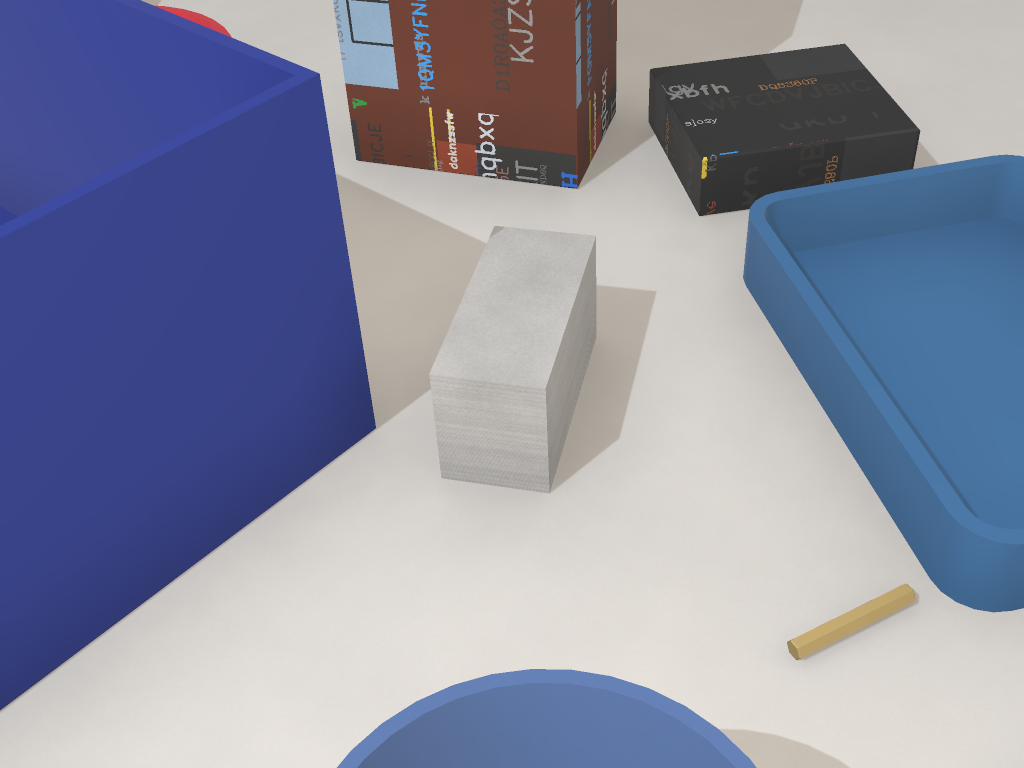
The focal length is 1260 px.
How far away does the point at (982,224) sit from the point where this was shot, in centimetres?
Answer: Its depth is about 45.2 centimetres.
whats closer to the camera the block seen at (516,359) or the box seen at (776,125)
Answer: The block is closer.
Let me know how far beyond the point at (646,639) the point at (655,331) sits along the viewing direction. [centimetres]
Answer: By about 9.5 centimetres.
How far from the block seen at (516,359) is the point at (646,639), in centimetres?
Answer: About 8.3 centimetres apart.
